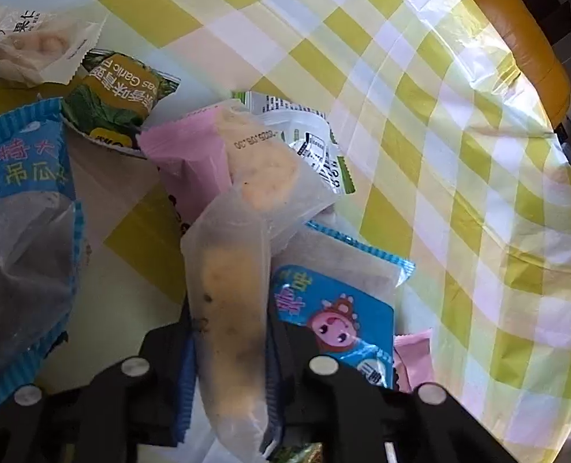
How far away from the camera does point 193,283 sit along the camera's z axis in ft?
0.309

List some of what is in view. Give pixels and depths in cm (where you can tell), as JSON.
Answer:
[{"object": "clear yellowish snack packet", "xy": [229, 288]}, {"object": "pink packet", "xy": [187, 155], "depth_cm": 11.9}]

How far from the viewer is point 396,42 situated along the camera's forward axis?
1.296 feet

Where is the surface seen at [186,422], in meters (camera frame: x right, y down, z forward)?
(-0.022, 0.047, 0.075)

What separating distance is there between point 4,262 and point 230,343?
64mm

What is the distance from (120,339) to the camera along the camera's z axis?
0.115m

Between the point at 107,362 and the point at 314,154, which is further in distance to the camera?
the point at 314,154

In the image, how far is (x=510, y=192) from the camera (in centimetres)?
40.8

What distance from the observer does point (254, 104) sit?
0.193 metres

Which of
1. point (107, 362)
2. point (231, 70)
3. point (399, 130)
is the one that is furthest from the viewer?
point (399, 130)

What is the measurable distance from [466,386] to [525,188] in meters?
0.307

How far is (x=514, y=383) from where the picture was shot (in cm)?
29.4

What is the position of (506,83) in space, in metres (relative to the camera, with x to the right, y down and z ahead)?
(0.361, -0.223, 0.450)

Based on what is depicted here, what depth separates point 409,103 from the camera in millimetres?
378

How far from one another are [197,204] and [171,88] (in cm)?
7.2

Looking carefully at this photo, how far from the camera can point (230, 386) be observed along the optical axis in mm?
96

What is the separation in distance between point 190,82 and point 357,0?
1.032 ft

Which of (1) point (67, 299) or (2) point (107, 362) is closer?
(1) point (67, 299)
